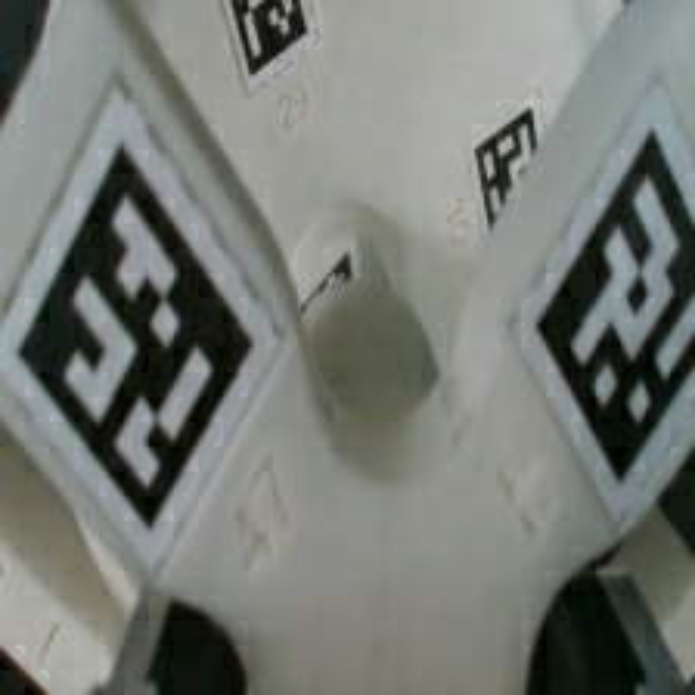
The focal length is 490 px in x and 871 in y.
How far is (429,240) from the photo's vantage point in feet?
0.574

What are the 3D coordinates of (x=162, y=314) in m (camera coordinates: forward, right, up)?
(0.053, -0.020, 0.002)

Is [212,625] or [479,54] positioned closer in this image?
[212,625]

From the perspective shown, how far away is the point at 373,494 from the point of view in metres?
0.061

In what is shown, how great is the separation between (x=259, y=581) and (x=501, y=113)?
138mm

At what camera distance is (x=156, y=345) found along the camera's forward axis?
53 millimetres

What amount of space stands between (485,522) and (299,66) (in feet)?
0.399

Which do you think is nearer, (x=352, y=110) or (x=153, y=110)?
(x=153, y=110)

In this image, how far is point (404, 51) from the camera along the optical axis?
162 mm

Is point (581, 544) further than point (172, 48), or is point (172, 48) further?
point (172, 48)

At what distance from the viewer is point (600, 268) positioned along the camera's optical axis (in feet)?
0.180

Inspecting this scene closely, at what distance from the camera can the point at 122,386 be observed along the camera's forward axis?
54 millimetres

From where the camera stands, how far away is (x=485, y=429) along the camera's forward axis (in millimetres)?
59

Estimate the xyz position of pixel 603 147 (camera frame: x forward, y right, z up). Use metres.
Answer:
(0.052, 0.027, 0.012)

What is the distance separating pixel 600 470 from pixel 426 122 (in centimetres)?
11.8

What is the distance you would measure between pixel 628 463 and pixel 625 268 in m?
0.014

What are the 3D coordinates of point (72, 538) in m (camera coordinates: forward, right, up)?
(0.178, -0.101, -0.040)

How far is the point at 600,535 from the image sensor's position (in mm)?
63

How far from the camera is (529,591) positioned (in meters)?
0.064

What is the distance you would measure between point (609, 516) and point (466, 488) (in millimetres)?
18
